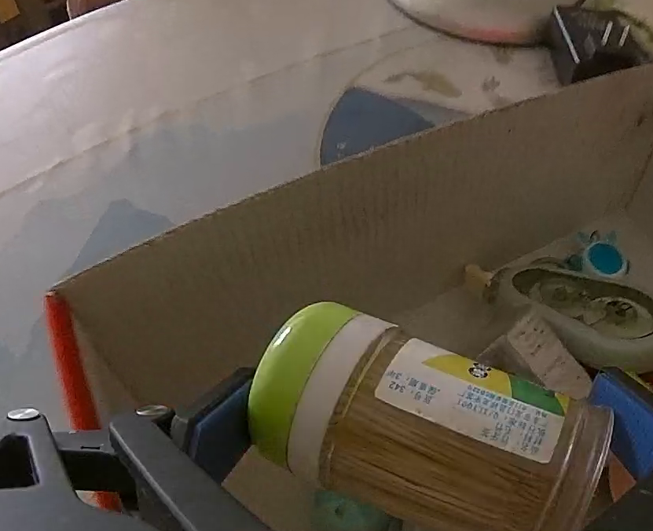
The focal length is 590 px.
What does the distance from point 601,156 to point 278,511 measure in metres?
0.210

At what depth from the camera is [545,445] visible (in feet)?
0.347

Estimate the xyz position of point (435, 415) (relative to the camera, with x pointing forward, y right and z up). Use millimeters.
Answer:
(111, 21, -29)

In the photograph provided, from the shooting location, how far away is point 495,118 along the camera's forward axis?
19.8cm

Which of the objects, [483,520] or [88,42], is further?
[88,42]

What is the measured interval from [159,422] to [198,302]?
0.095 m

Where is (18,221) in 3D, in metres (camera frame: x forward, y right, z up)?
(0.322, -0.188, 0.024)

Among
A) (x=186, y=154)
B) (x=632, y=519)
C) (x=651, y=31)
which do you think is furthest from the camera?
(x=651, y=31)

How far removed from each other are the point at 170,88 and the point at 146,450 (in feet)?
1.100

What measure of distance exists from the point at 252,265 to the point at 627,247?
0.661 feet

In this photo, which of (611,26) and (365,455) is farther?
(611,26)

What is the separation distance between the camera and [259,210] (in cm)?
18.2

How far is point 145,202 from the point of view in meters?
0.323

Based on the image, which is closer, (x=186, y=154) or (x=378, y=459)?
(x=378, y=459)

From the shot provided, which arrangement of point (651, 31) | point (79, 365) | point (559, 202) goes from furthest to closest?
point (651, 31)
point (559, 202)
point (79, 365)

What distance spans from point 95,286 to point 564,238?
0.227m

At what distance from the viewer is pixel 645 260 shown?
10.92 inches

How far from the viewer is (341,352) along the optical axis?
11.9 cm

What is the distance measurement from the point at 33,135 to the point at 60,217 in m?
0.086

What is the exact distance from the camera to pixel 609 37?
1.094 ft

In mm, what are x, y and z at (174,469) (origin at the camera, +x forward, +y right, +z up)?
(82, -23, -30)

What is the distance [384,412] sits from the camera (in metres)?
0.113

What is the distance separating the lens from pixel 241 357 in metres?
0.237
